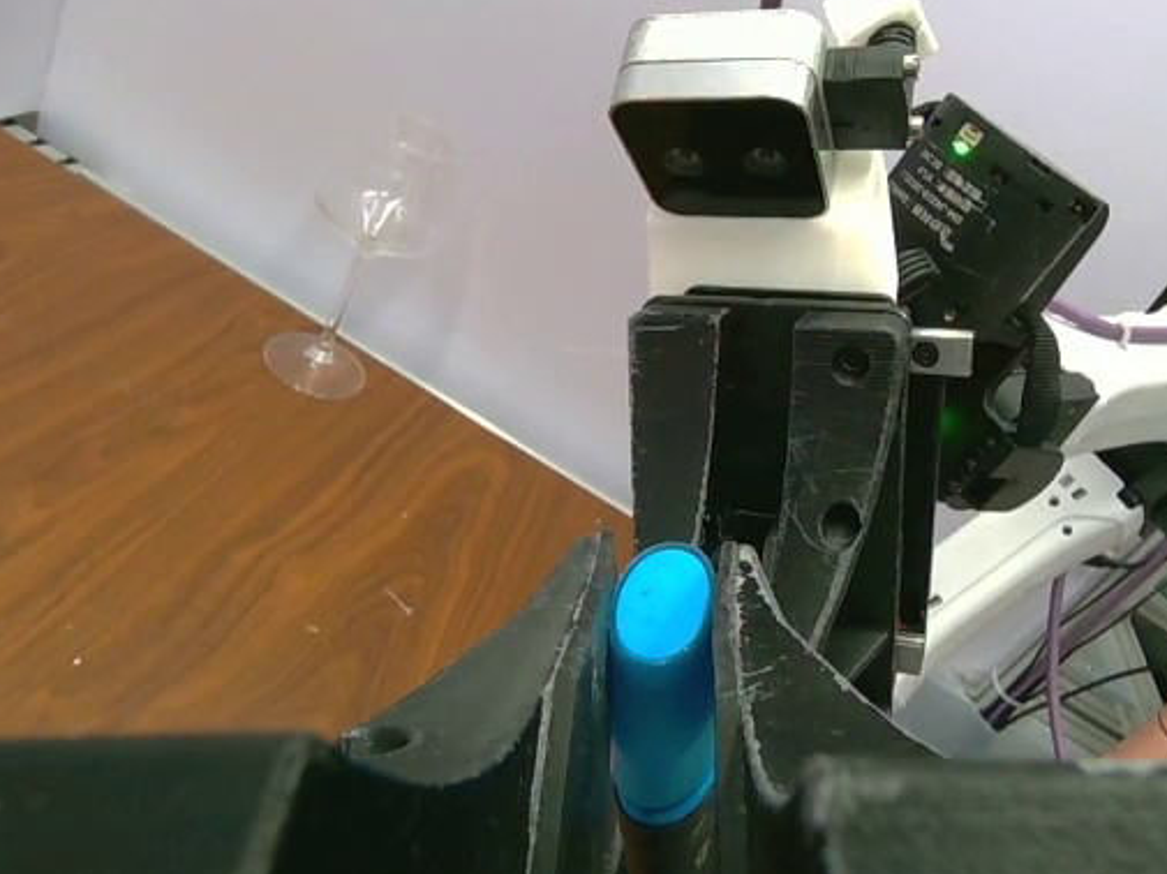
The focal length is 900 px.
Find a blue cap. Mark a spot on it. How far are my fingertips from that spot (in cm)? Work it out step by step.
Where the fingertips would meet: at (667, 563), depth ≈ 14.8 cm
Blue cap: at (664, 708), depth ≈ 12.2 cm
Forward = object depth - fingertip depth = 12.2 - 14.8 = -2.6 cm
Right of the fingertips ≈ 0.1 cm
Down from the fingertips ≈ 1.6 cm
Distance = sqrt(forward^2 + right^2 + down^2) = sqrt((-2.6)^2 + 0.1^2 + 1.6^2) = 3.1 cm
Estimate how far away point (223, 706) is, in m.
0.471
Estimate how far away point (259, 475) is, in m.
0.606
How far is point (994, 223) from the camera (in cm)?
24.8
